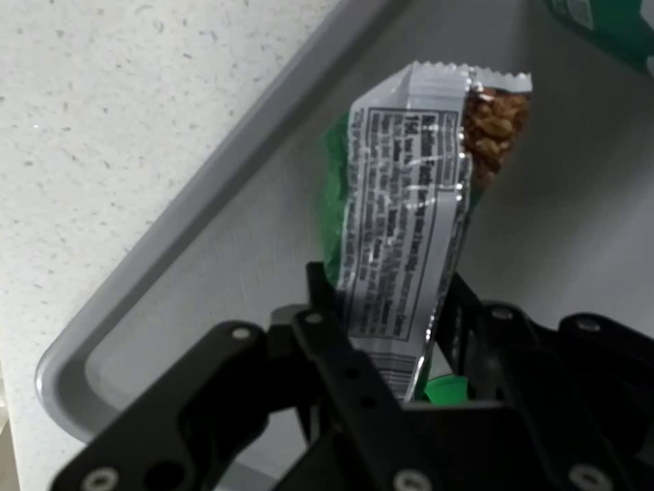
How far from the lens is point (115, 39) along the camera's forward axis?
16.5cm

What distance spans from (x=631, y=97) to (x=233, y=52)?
0.473 feet

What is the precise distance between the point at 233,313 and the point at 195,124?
0.097 meters

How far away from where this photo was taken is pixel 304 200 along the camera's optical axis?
8.10 inches

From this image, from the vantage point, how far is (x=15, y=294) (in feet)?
0.756

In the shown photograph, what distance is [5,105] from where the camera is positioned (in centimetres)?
17.5

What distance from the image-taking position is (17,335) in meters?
0.246

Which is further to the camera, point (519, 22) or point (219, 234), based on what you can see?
point (219, 234)

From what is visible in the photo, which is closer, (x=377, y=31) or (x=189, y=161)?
(x=377, y=31)

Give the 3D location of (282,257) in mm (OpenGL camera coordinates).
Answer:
(-20, -5, -223)

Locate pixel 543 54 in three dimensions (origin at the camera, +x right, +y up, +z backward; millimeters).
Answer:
(74, 66, -177)

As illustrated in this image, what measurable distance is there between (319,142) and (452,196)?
75 millimetres

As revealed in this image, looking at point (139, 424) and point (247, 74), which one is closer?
point (139, 424)

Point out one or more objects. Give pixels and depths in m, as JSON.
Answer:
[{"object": "wrapped granola bar", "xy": [402, 198], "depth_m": 0.132}]

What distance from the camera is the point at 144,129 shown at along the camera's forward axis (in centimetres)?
18.5

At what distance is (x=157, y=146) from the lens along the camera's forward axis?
0.621 feet

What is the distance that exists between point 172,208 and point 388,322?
3.74 inches

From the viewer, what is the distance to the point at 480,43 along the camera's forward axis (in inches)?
6.82
